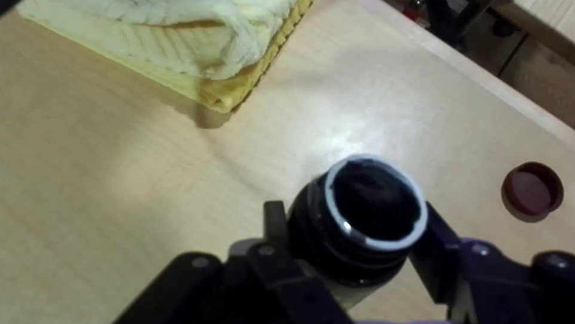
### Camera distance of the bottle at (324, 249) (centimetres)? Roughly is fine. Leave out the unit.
14

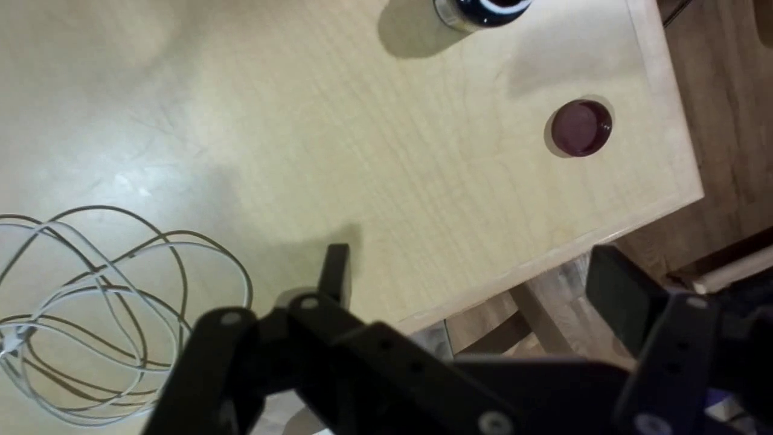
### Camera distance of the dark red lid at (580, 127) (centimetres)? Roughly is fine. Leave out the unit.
32

